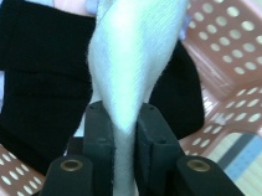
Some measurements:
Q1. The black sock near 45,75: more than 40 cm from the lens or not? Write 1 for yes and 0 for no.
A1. 0

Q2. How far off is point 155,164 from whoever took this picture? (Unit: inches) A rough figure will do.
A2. 3 in

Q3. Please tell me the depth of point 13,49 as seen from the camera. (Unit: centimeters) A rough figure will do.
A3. 23 cm

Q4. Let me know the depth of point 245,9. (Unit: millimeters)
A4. 200 mm

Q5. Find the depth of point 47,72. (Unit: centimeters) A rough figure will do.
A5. 22 cm

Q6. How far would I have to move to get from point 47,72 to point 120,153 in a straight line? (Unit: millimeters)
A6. 153 mm

